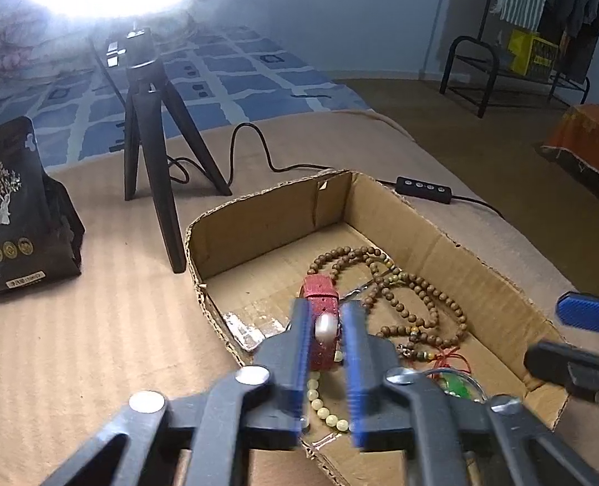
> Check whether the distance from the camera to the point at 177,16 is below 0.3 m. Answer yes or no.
No.
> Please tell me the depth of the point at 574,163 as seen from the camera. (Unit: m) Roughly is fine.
1.16 m.
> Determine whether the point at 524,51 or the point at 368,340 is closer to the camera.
The point at 368,340.
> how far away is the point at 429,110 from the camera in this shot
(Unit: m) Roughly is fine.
1.50 m.
